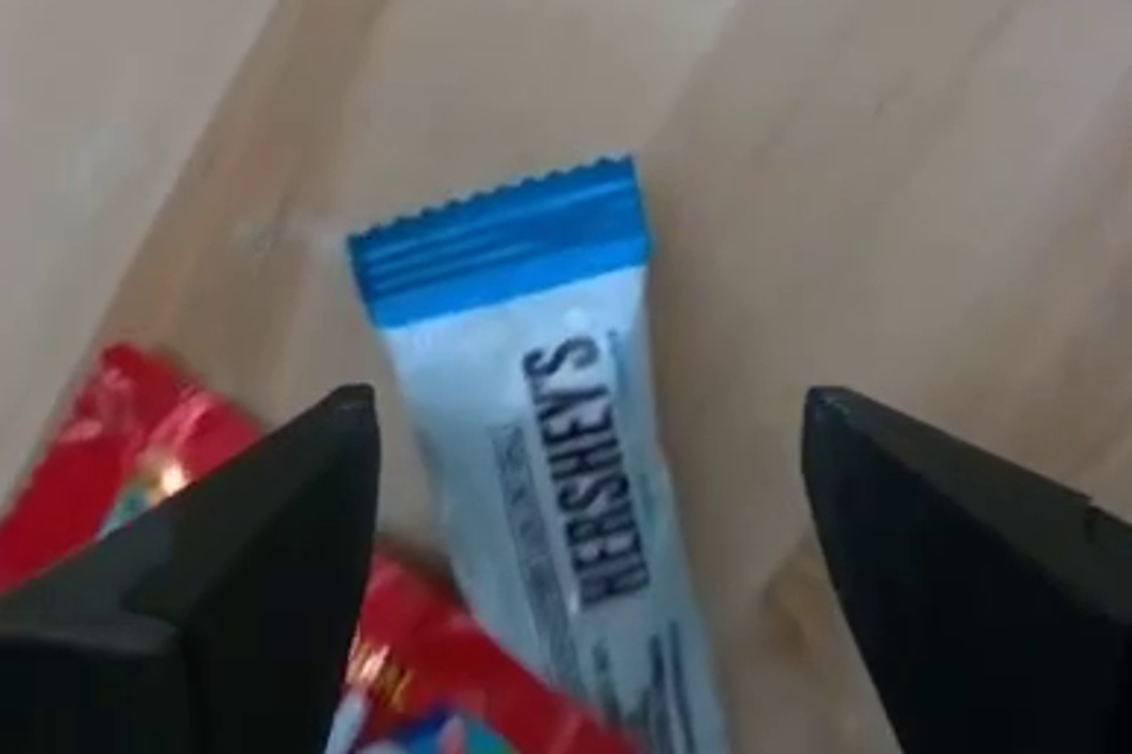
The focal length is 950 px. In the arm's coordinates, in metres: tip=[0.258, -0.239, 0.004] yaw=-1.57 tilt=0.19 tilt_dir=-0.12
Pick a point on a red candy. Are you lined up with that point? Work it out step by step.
Red candy: at (86, 480)
Going straight down, the gripper lands at: (596, 425)
Offset right in the picture: about -0.061 m
Offset up in the picture: about -0.008 m
Picture right, in the arm's axes = (cos(yaw), sin(yaw)) = (cos(-1.57), sin(-1.57)) = (0.001, -1.000)
Picture up, in the arm's axes = (-sin(yaw), cos(yaw)) = (1.000, 0.001)
Move = offset right * picture right + offset up * picture up = -0.061 * (0.001, -1.000) + (-0.008) * (1.000, 0.001) = (-0.008, 0.061) m
New position = tip + move = (0.258, -0.239) + (-0.008, 0.061) = (0.250, -0.178) m
Distance to move = sqrt((-0.008)^2 + 0.061^2) = 0.062 m
Lined up (within 0.02 m)? 0.062 >= 0.02, so no
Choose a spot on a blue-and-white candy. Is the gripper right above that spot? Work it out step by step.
Blue-and-white candy: at (545, 457)
Going straight down, the gripper lands at: (596, 425)
Offset right in the picture: about -0.006 m
Offset up in the picture: about -0.002 m
Picture right, in the arm's axes = (cos(yaw), sin(yaw)) = (cos(-1.57), sin(-1.57)) = (0.001, -1.000)
Picture up, in the arm's axes = (-sin(yaw), cos(yaw)) = (1.000, 0.001)
Move = offset right * picture right + offset up * picture up = -0.006 * (0.001, -1.000) + (-0.002) * (1.000, 0.001) = (-0.002, 0.006) m
New position = tip + move = (0.258, -0.239) + (-0.002, 0.006) = (0.256, -0.233) m
Distance to move = sqrt((-0.002)^2 + 0.006^2) = 0.006 m
Lined up (within 0.02 m)? 0.006 < 0.02, so yes
